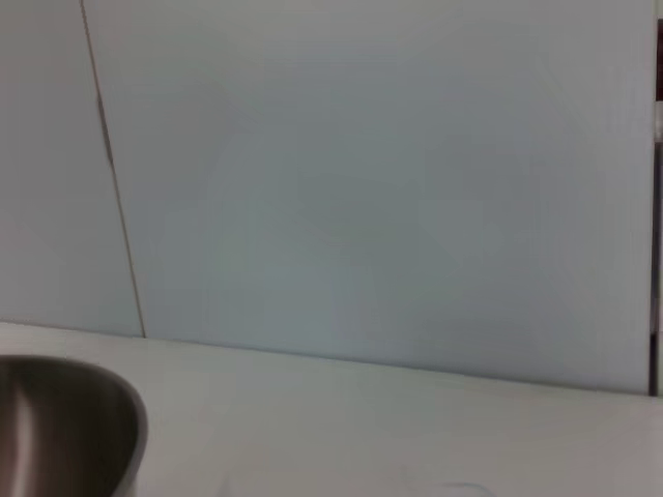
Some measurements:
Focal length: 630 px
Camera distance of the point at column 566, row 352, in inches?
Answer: 15.9 inches
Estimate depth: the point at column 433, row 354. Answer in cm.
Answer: 44.7 centimetres
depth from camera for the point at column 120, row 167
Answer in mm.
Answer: 523 millimetres
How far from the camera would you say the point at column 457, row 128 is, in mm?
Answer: 389 millimetres
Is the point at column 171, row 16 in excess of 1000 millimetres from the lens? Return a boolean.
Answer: false
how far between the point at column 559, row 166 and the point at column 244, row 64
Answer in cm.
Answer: 22.3 centimetres
